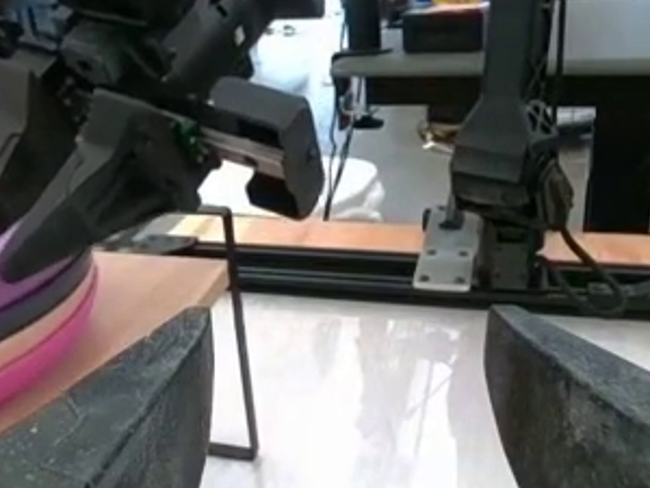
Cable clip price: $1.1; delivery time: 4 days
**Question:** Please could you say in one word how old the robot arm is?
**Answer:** Unknown

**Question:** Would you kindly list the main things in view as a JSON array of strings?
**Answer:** ["black robot arm", "dark gripper fingers", "stack of colourful round items", "wooden surface", "thin dark metal leg", "glossy white tabletop", "black rail", "silver metal bracket", "cables"]

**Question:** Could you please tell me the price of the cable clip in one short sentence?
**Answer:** The cable clip costs $1.1.

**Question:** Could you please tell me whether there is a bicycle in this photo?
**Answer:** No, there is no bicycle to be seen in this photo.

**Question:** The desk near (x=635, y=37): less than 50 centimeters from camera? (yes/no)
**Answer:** no

